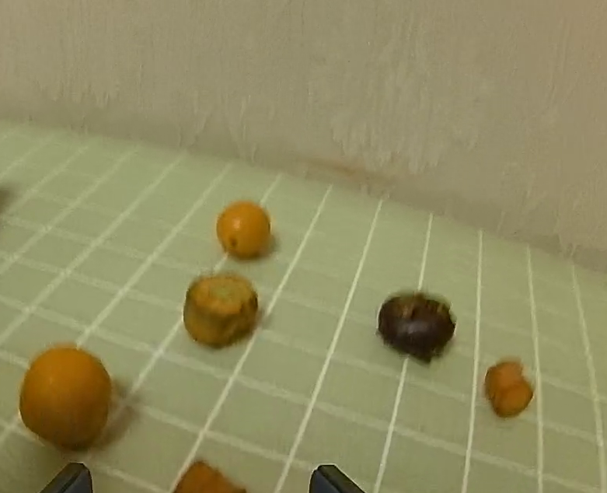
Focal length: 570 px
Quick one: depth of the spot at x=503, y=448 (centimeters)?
The camera is 25.0 centimeters from the spot at x=503, y=448.
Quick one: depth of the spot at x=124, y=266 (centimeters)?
The camera is 31.6 centimeters from the spot at x=124, y=266.
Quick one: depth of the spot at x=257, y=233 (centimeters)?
The camera is 32.9 centimeters from the spot at x=257, y=233.
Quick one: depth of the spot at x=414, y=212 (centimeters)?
The camera is 42.0 centimeters from the spot at x=414, y=212.
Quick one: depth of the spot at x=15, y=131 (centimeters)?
The camera is 44.5 centimeters from the spot at x=15, y=131.
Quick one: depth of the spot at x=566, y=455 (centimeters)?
The camera is 25.1 centimeters from the spot at x=566, y=455.
